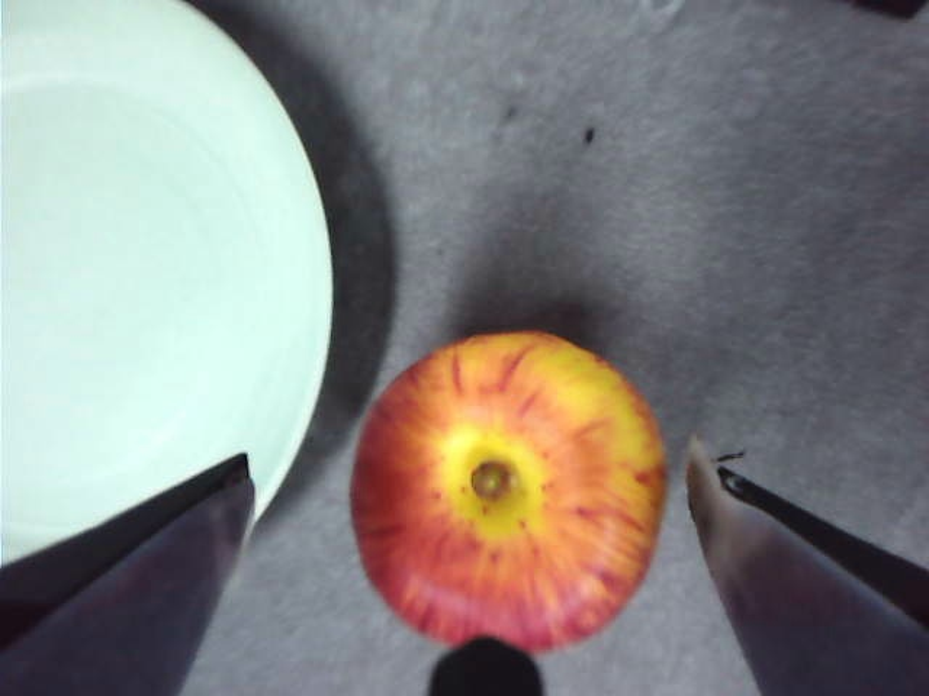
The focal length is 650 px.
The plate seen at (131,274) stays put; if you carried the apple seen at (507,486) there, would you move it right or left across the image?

Left

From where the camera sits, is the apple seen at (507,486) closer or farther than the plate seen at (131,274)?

Closer

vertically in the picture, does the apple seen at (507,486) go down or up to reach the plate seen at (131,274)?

Up

